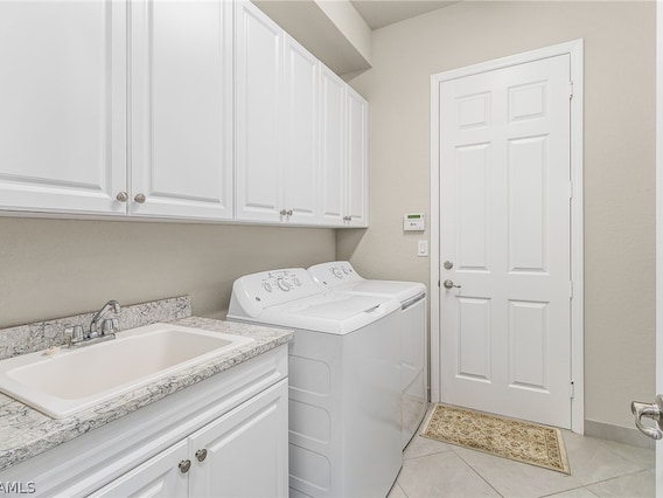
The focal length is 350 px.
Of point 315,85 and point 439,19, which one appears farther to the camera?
point 439,19

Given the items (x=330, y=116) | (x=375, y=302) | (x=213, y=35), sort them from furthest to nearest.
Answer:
1. (x=330, y=116)
2. (x=375, y=302)
3. (x=213, y=35)

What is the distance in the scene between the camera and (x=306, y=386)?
4.78ft

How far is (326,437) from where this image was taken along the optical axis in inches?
55.2

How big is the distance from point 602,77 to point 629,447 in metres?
2.20

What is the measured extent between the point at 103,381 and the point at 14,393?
1.36ft

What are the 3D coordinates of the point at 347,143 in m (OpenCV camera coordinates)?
(0.11, -0.76, 2.50)

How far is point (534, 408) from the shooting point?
7.67ft

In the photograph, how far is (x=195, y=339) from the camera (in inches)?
53.1

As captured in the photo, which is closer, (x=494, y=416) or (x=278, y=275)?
(x=278, y=275)

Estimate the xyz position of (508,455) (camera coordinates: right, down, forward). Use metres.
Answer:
(1.01, 1.18, 2.01)

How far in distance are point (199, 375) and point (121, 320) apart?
0.62 m

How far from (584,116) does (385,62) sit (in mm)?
1454

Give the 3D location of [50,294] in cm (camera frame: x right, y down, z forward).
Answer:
(-96, 15, 117)

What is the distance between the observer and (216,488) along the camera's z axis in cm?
102

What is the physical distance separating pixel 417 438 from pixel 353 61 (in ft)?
9.06

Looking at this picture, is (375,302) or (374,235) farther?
(374,235)

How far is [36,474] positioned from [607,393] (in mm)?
2740

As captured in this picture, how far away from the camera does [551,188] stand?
2.28 meters

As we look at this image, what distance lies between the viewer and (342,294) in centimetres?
214

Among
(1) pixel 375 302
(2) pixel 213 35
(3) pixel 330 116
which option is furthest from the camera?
(3) pixel 330 116

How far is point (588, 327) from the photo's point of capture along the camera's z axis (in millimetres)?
2207

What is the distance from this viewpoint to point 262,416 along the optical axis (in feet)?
3.97
